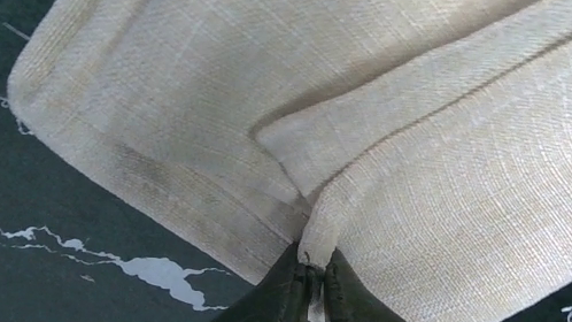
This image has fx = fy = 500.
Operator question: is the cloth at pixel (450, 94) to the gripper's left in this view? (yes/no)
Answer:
no
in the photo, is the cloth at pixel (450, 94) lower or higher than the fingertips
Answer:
higher
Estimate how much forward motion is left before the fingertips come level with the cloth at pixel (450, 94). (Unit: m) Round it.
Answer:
around 0.02m
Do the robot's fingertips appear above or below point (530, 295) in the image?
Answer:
above
